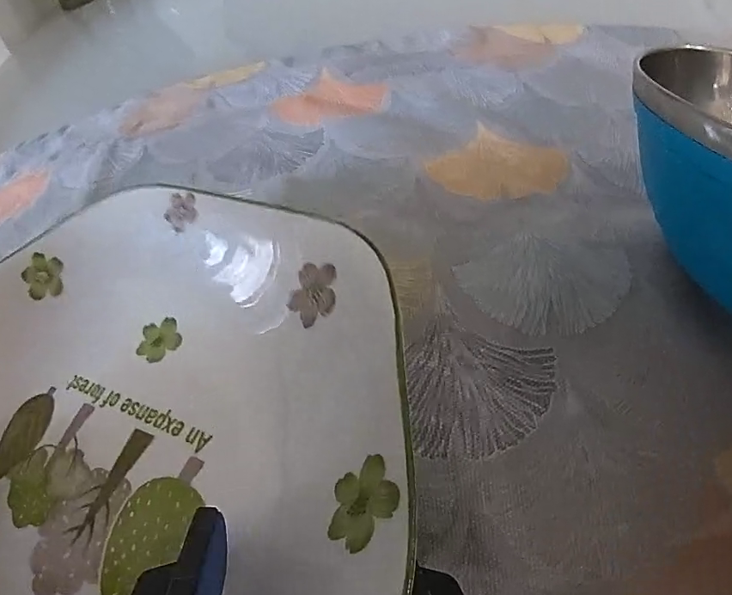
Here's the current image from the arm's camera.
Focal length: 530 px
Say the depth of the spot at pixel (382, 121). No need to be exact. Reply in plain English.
The spot at pixel (382, 121) lies at roughly 9 in from the camera.
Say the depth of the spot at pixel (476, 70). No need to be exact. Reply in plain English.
The spot at pixel (476, 70) lies at roughly 10 in from the camera.
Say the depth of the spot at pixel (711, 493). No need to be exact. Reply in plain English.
The spot at pixel (711, 493) lies at roughly 4 in from the camera.
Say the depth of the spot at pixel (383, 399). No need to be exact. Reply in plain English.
The spot at pixel (383, 399) lies at roughly 4 in from the camera.
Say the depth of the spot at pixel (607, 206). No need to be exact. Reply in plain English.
The spot at pixel (607, 206) lies at roughly 7 in from the camera.
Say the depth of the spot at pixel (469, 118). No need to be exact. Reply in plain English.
The spot at pixel (469, 118) lies at roughly 9 in from the camera.
